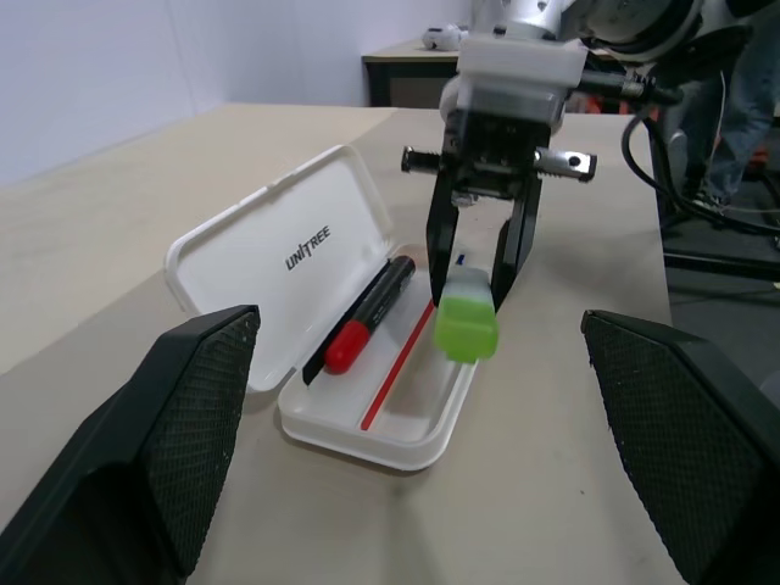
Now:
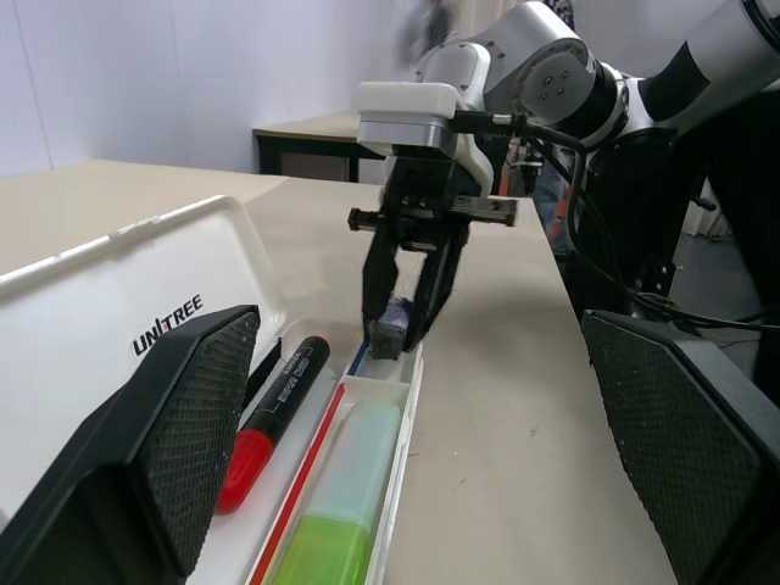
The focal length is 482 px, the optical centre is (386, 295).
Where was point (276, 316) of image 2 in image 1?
[385, 242]
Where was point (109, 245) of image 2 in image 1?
[266, 193]
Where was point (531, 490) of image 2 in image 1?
[583, 378]
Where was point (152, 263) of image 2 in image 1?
[294, 204]
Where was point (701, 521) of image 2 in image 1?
on the gripper
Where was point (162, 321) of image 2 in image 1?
[303, 246]
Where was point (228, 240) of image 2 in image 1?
[346, 181]
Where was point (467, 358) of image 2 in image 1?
[547, 276]
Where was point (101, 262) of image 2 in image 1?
[262, 206]
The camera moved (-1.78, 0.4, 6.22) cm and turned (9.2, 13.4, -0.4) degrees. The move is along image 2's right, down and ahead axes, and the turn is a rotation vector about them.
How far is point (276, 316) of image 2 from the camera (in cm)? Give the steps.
In image 1: (385, 242)
Lens distortion: small
With the camera's turn undone = (385, 242) rotated by (-9.2, -13.4, 0.4) degrees = (270, 319)
Shift in x = 270 - 276 = -6 px, too small to triangulate
Estimated depth ≈ 30.5 cm
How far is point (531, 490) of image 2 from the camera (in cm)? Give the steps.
In image 1: (583, 378)
Lens distortion: small
With the camera's turn undone = (583, 378) rotated by (-9.2, -13.4, 0.4) degrees = (465, 454)
Shift in x = 465 - 531 = -66 px
Pixels from centre = 465 - 386 = 79 px
Depth = (focal length * move right - pixels from centre * move ahead) / shift = (482 * (-1.78) - 79 * 6.22) / (-66) = (-857.96 - 491.38) / (-66) = -1349.34 / (-66) = 20.4 cm
